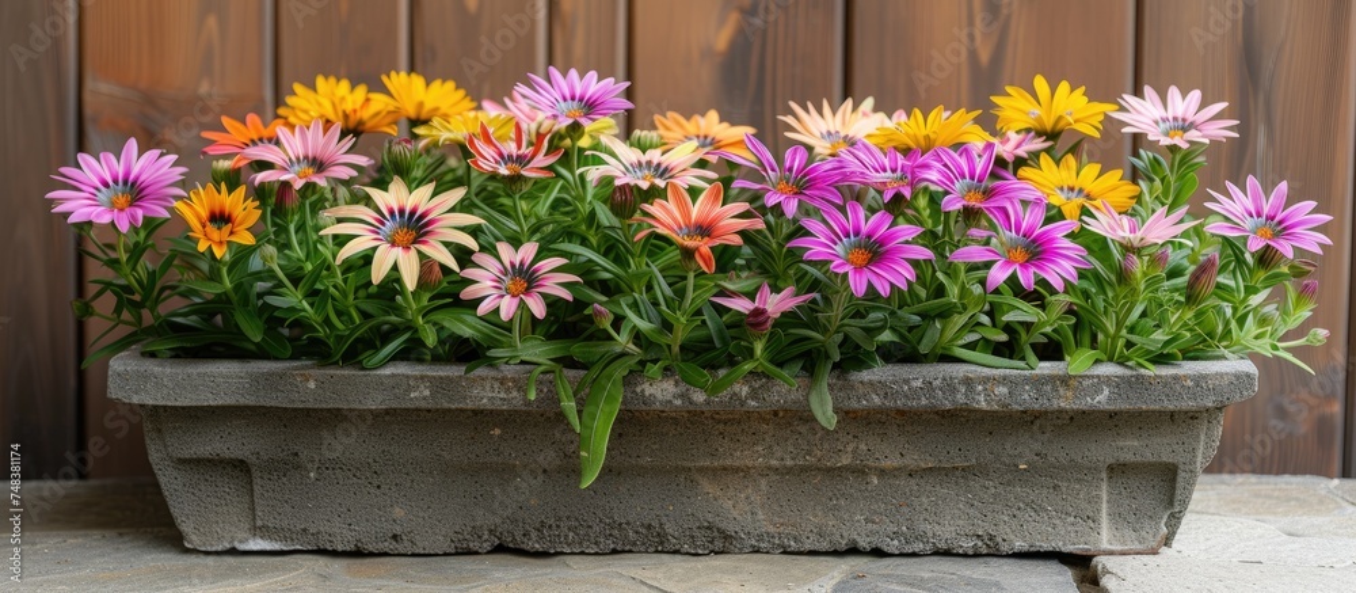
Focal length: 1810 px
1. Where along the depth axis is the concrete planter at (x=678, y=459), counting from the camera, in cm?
That's 99.3 cm.
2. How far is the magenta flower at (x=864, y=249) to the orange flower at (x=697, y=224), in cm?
The distance is about 8.8 cm.
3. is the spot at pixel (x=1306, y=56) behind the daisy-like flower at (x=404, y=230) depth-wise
Yes
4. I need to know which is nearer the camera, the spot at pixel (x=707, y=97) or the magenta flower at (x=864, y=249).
Should be the magenta flower at (x=864, y=249).
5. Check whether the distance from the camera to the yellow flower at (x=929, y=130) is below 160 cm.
Yes
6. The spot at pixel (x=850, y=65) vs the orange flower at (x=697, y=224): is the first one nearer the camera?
No
